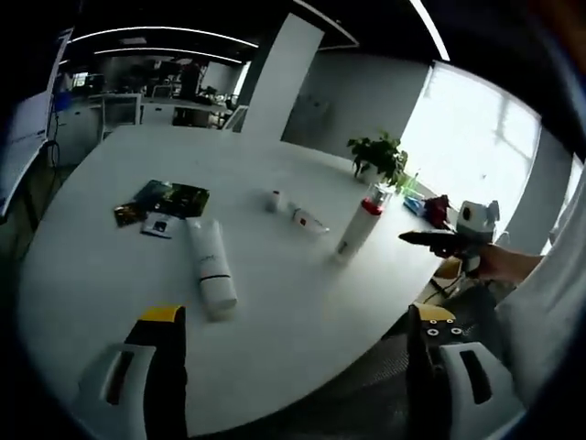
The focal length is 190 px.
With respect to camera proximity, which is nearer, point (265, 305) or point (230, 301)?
point (230, 301)

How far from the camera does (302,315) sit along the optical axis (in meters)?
0.245

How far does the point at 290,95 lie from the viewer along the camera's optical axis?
261.5 cm

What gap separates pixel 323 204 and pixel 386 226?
0.835 ft

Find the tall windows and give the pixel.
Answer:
(476, 138)

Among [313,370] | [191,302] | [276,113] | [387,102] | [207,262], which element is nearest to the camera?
[313,370]

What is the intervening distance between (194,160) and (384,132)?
1041 millimetres

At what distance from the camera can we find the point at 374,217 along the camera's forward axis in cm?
32.3

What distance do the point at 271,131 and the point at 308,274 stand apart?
3001mm

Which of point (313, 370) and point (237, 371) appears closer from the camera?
point (237, 371)

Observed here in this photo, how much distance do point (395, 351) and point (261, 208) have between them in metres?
0.396

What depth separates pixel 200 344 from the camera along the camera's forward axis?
160 millimetres

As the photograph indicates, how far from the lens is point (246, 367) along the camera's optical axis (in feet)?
0.523

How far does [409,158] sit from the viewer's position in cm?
219.9

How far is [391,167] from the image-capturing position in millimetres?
926

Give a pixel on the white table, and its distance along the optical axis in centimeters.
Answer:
(275, 275), 29.1 centimeters

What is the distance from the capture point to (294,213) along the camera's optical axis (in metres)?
0.445

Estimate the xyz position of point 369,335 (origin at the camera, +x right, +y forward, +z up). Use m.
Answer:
(0.111, 0.243, -0.177)

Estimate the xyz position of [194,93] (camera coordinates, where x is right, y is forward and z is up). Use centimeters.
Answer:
(-199.3, 280.0, 245.0)
